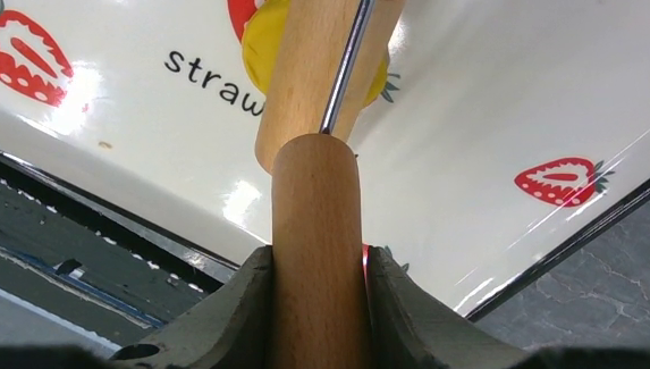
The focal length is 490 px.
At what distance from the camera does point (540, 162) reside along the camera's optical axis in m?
0.248

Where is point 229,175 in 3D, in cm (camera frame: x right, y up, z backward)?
(-5.4, 0.5, -28.0)

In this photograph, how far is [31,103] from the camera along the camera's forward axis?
0.877ft

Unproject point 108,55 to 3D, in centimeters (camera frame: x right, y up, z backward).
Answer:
(-10.7, 6.4, -24.3)

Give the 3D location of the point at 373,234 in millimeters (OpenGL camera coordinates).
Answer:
(29, -30, -292)

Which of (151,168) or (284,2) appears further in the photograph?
(151,168)

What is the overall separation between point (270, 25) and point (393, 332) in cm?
16.3

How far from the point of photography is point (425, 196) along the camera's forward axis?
0.888 ft

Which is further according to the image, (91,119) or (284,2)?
(91,119)

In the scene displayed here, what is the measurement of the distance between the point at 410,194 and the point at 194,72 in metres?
0.130

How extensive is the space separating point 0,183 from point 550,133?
32.7 centimetres

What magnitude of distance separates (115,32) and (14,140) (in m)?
0.100

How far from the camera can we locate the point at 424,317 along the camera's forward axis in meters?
0.089

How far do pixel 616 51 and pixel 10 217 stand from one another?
36.7cm

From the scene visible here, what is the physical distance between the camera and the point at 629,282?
292 mm

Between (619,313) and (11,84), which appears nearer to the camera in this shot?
(11,84)

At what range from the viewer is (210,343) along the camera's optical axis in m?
0.076

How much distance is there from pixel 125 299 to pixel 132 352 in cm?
32.9

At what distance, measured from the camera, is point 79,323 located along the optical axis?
0.393 meters

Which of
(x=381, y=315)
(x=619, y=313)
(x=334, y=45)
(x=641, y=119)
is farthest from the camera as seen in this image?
(x=619, y=313)

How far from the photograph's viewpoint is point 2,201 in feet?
1.058

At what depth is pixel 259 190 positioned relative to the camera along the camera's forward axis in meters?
0.284

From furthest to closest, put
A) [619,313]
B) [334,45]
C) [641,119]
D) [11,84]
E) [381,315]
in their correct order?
[619,313] > [11,84] > [641,119] > [334,45] > [381,315]
